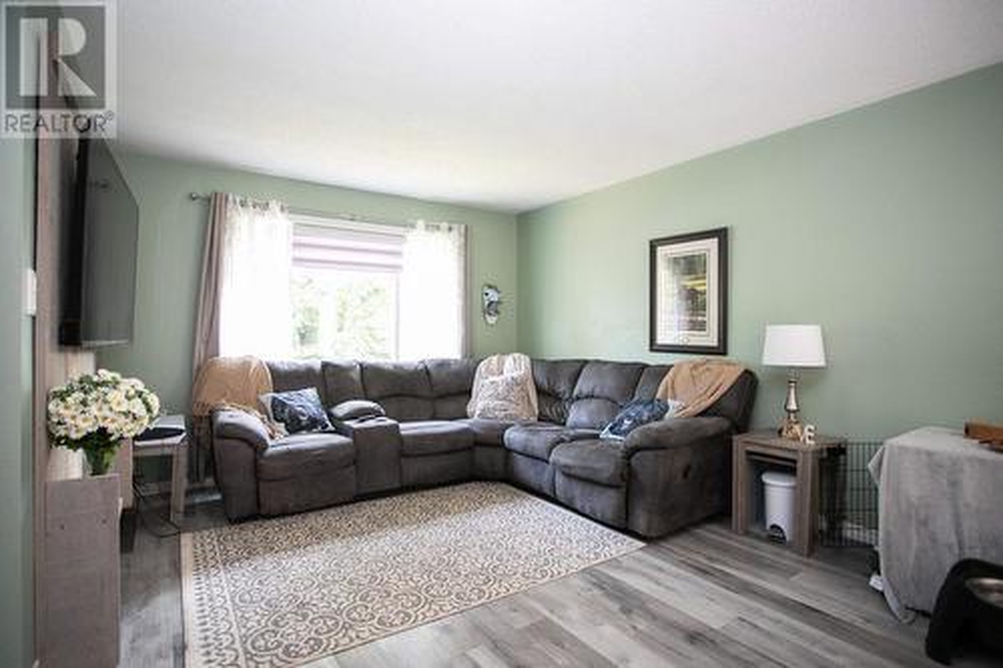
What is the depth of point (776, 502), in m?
2.906
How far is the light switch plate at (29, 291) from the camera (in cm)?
160.0
